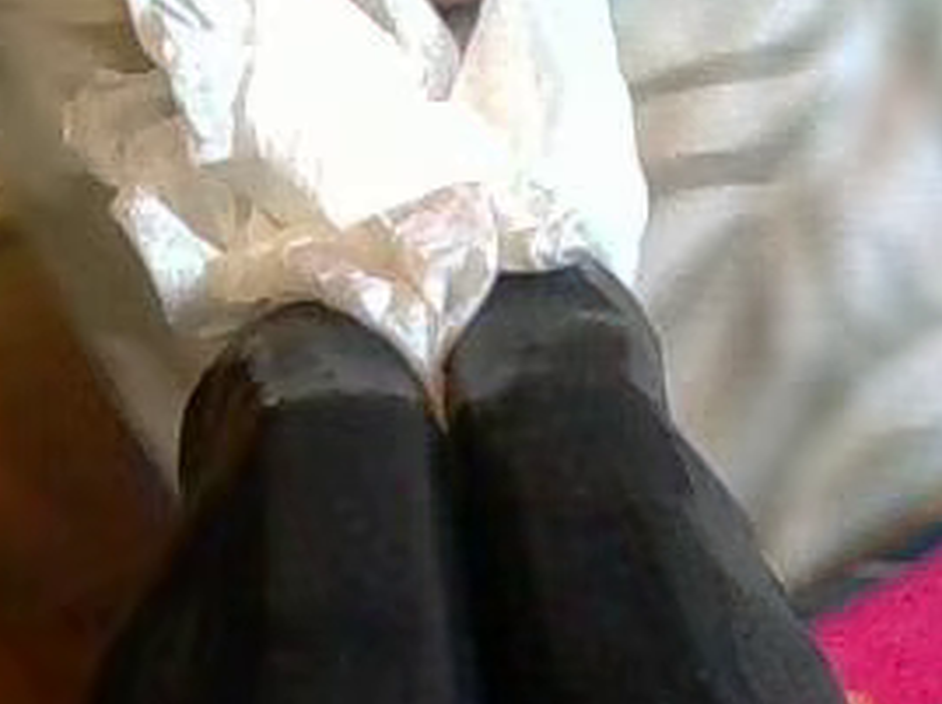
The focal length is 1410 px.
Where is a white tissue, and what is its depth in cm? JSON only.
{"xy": [313, 148], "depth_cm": 9.2}
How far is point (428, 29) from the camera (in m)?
0.10
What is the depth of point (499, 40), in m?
0.10
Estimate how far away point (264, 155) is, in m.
0.09
